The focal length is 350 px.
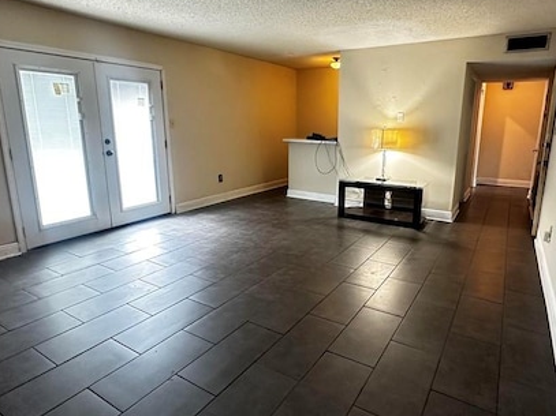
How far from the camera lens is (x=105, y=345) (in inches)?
88.9

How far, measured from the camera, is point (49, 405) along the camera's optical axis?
1817mm

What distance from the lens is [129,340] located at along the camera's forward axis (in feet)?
7.56

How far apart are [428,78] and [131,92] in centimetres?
394

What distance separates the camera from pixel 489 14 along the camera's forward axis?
325 centimetres

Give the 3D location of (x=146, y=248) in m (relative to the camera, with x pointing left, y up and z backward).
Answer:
(1.40, -0.44, -3.91)

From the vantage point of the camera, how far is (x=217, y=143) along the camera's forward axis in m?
5.86

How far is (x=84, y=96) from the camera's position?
407 cm

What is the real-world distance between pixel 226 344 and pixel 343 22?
11.4 ft

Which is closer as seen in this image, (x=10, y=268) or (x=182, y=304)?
(x=182, y=304)

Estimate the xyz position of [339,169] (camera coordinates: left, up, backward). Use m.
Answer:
(-1.06, 0.65, -5.70)

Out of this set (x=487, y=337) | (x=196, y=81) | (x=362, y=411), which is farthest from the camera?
(x=196, y=81)

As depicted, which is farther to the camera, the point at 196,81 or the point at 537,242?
the point at 196,81

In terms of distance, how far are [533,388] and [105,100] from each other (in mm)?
4795

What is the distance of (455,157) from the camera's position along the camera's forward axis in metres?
4.55

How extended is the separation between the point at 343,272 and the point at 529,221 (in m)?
3.29

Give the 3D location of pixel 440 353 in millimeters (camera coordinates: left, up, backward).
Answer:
(-984, -872, -2026)

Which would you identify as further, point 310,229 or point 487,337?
point 310,229

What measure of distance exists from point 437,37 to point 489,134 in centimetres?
394

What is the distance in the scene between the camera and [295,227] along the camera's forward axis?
4570 millimetres

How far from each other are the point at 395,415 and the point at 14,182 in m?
3.95

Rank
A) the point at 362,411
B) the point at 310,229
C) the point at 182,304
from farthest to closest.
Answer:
the point at 310,229 > the point at 182,304 > the point at 362,411

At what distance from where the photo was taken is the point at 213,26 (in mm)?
4153
